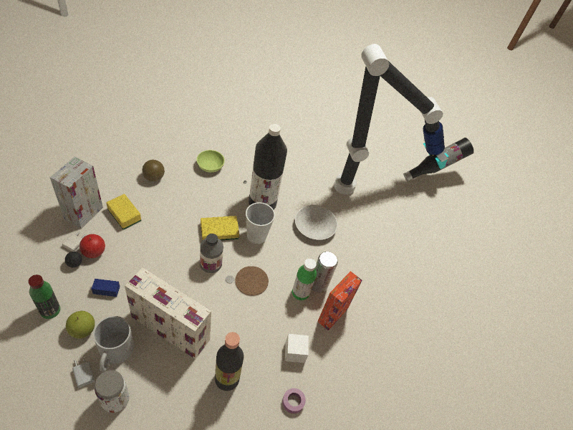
Estimate the distance between the camera and point (x=254, y=211).
Roughly 1.43 meters

Quick one: depth of the coaster @ (x=251, y=280)?
Roughly 1.38 meters

Compute the norm of the vector from point (x=256, y=282) to the can @ (x=324, y=271).
Roughly 0.20 meters

In this picture, how far from the camera is point (x=468, y=5)?
Roughly 2.52 meters

